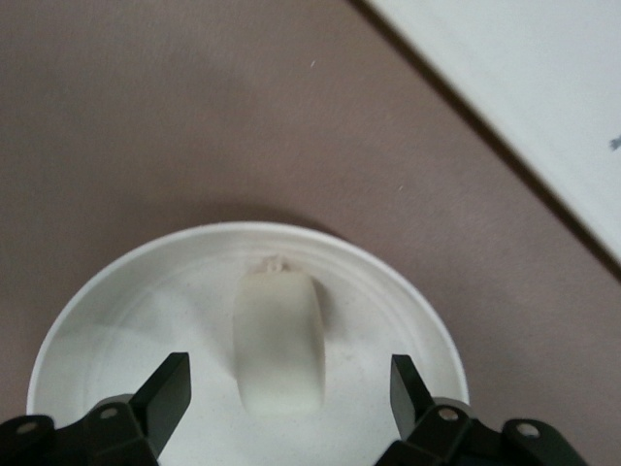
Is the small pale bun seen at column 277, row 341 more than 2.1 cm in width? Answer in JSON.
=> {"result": true}
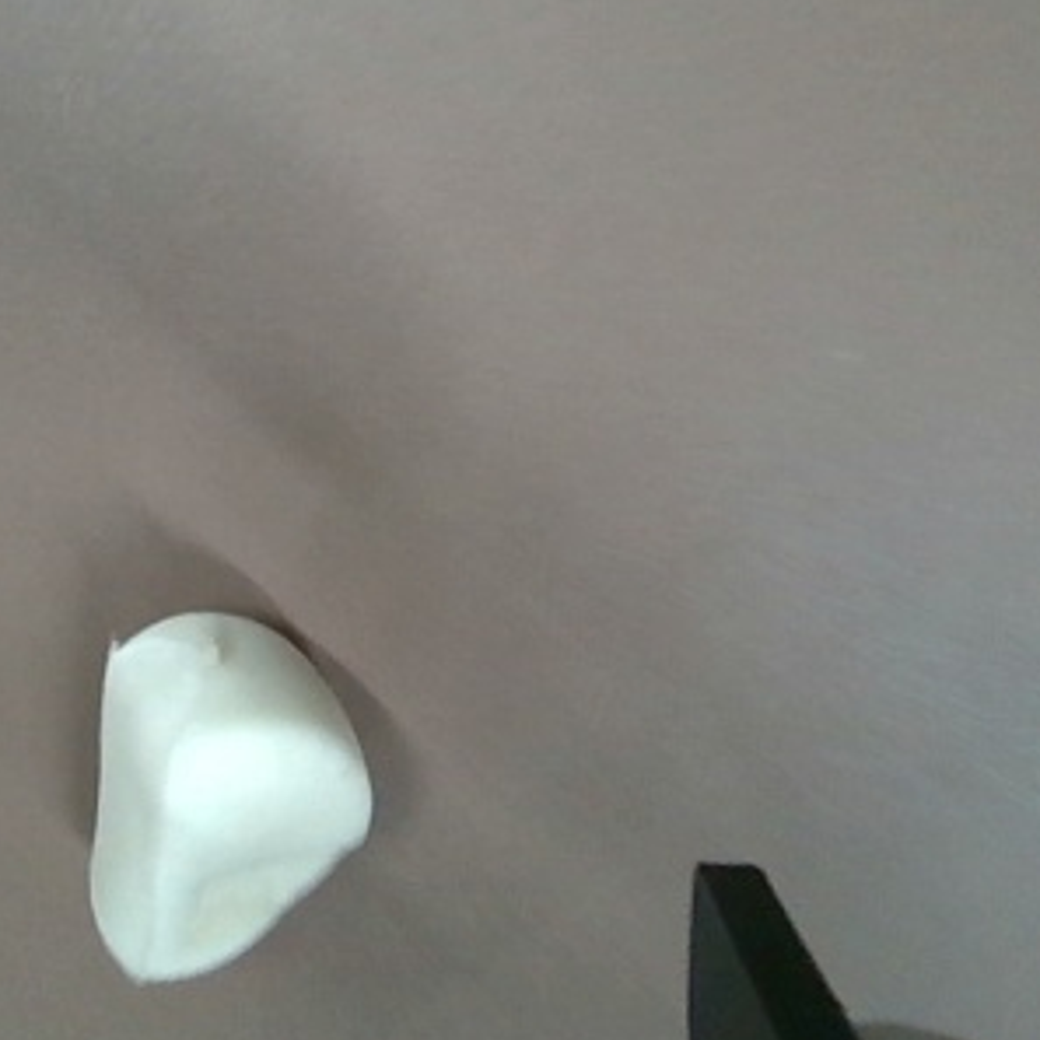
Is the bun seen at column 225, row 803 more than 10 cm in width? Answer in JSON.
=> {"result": false}
